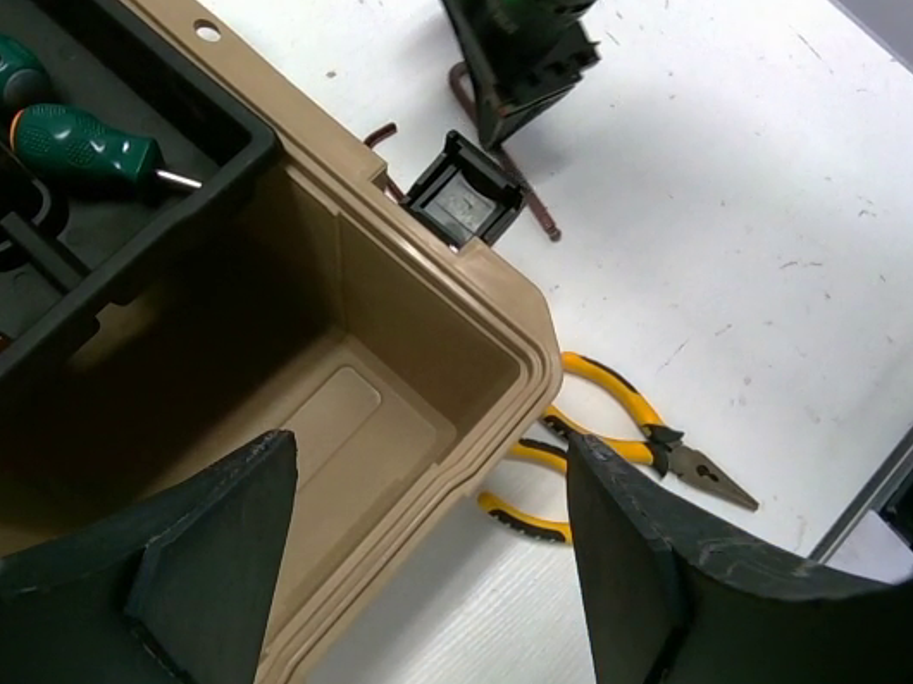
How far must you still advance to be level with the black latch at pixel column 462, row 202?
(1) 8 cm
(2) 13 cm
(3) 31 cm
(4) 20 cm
(4) 20 cm
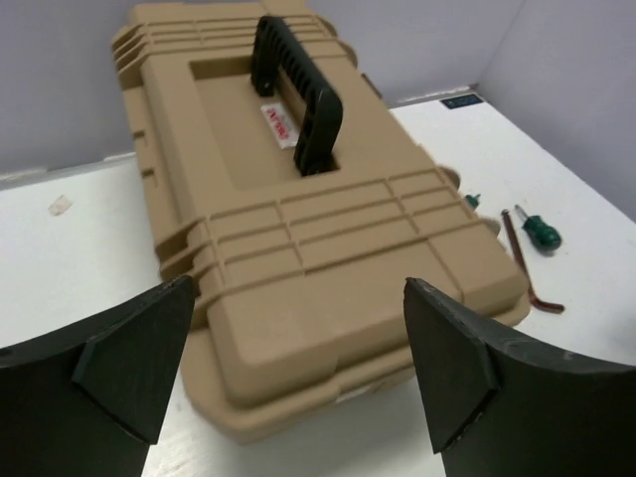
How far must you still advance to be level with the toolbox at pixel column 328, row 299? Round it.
3 cm
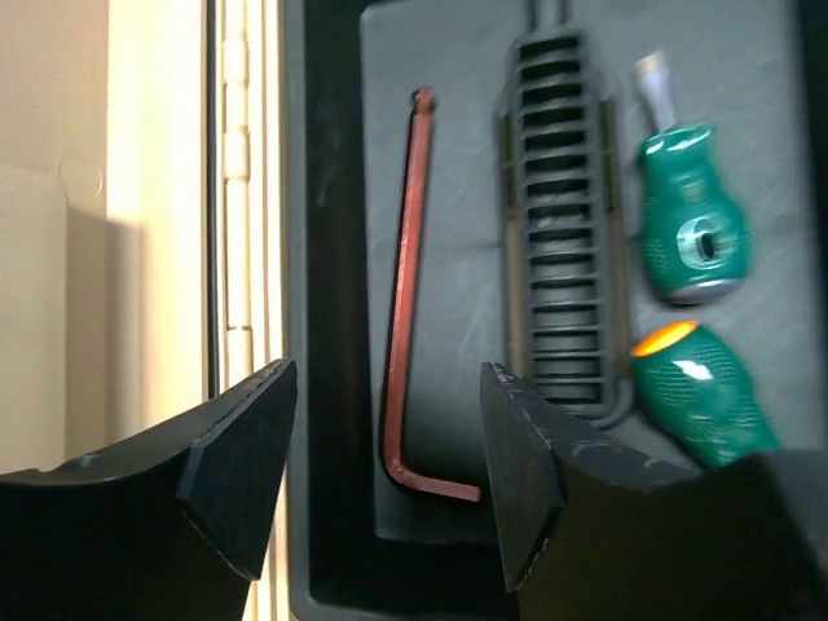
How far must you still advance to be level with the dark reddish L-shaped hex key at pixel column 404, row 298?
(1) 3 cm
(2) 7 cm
(2) 7 cm
